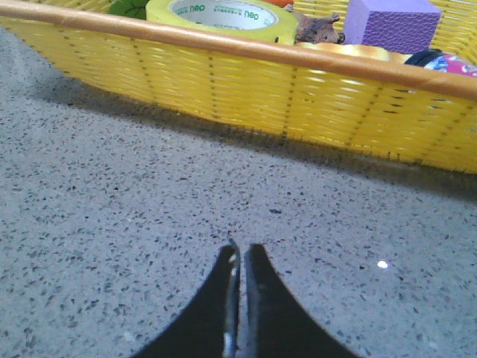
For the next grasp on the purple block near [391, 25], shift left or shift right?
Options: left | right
right
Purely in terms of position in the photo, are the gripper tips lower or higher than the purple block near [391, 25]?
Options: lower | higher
lower
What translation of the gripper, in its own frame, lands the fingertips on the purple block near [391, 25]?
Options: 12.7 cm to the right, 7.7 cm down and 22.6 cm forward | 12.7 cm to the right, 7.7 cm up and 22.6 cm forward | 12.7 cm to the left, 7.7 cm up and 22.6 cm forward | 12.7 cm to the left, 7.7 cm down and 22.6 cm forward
12.7 cm to the right, 7.7 cm up and 22.6 cm forward
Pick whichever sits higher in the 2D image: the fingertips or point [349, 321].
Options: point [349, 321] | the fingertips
the fingertips
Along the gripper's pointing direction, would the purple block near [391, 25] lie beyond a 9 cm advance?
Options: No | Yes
Yes
